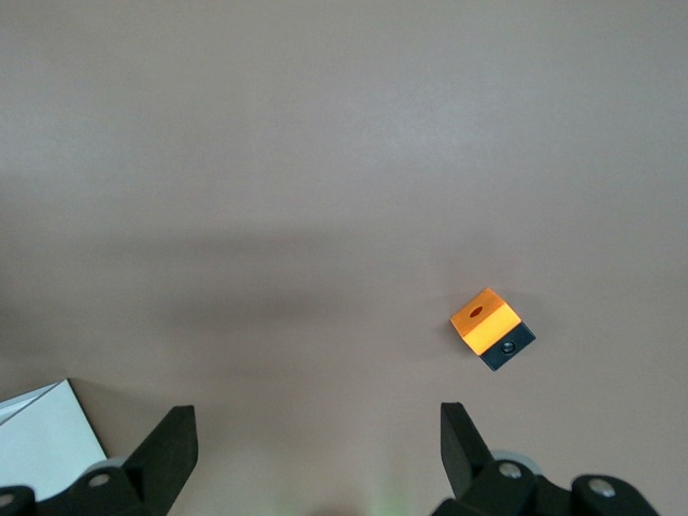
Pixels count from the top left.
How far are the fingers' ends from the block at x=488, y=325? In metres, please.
about 0.411 metres

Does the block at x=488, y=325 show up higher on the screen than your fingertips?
yes

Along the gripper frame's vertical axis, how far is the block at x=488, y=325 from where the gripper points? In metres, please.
down: 0.065 metres

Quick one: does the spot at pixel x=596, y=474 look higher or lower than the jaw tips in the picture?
lower

